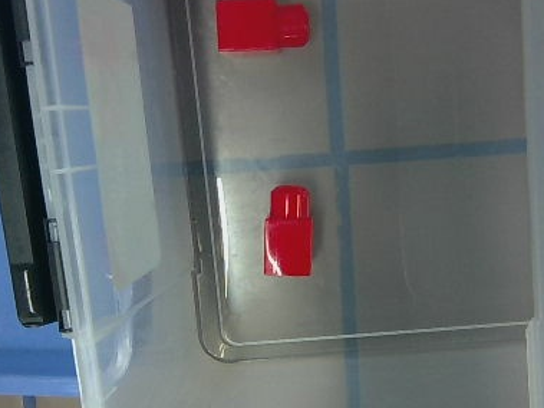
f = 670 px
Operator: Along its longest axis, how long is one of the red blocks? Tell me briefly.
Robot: Approximately 60 mm.
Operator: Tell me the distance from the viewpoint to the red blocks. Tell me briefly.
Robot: Depth: 431 mm.
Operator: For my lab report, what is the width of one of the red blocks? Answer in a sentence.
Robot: I'd put it at 32 mm.
